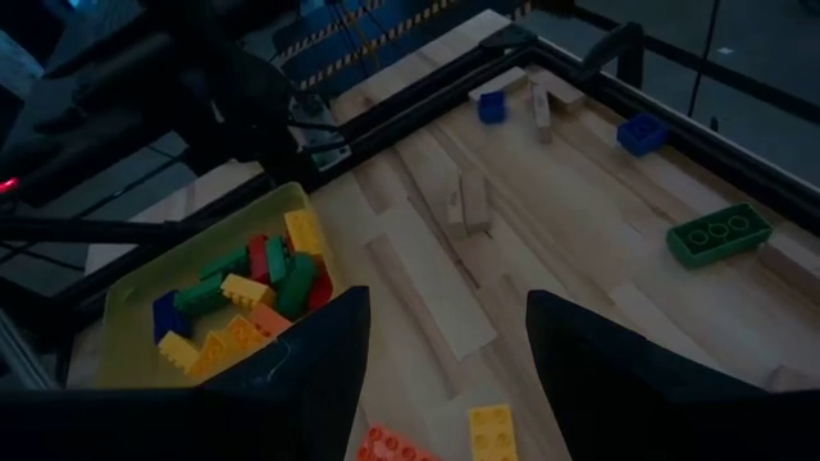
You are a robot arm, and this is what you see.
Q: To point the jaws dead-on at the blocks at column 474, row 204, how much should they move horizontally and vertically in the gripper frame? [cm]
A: Shift 5 centimetres to the right and 7 centimetres down.
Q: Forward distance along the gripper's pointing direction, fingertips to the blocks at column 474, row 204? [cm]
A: Still 33 centimetres.
